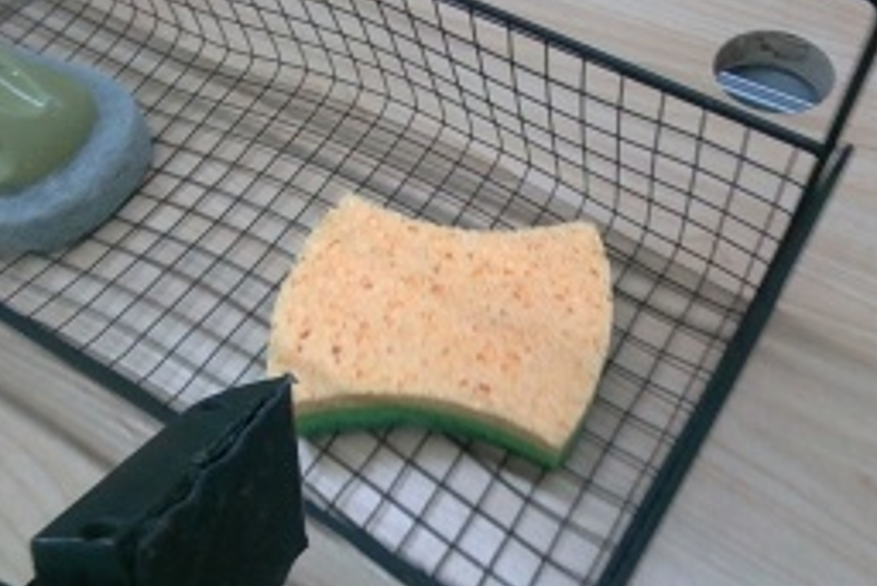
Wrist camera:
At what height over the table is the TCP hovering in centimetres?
11.4 cm

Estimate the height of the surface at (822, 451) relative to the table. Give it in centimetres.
0.0 cm

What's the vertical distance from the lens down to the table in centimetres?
21.7 cm

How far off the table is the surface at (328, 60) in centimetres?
0.0 cm

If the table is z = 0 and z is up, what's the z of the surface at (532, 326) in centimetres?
3.1 cm

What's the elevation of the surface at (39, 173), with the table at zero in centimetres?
2.6 cm

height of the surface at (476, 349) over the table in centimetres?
3.1 cm

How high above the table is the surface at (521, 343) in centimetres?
3.0 cm

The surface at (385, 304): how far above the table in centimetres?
3.1 cm

